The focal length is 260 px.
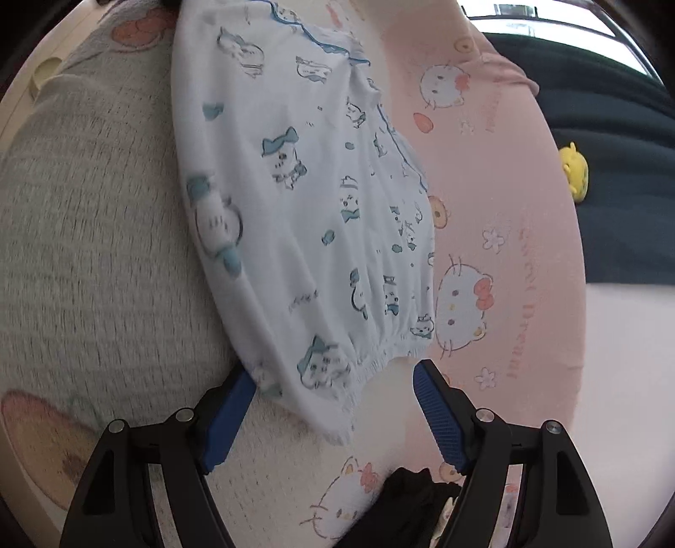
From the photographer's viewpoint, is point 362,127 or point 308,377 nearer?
point 308,377

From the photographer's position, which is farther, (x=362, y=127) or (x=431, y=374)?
(x=362, y=127)

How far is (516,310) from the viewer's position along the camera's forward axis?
47.6 centimetres

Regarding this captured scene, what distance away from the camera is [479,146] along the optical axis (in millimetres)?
481

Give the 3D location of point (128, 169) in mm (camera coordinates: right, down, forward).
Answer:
(-72, -41, 62)

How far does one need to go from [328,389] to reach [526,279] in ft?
1.789

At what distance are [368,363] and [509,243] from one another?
19.20 inches

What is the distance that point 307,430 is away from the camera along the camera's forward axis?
0.143m

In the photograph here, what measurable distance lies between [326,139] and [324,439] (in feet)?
0.661

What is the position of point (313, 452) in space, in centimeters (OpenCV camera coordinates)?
(-1.5, 10.9, 14.8)

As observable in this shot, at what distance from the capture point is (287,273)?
0.389 ft

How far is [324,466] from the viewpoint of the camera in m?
0.157

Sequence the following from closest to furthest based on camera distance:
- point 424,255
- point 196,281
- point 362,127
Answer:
point 196,281
point 362,127
point 424,255

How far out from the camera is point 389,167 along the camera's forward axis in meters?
0.262

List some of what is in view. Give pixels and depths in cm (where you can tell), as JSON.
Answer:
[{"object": "white waffle-knit cloth", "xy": [97, 236]}, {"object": "pink cat-print cloth", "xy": [498, 236], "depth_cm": 49.4}]

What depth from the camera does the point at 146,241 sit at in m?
0.072

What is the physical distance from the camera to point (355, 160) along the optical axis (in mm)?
191

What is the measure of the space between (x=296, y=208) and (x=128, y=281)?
9.1cm
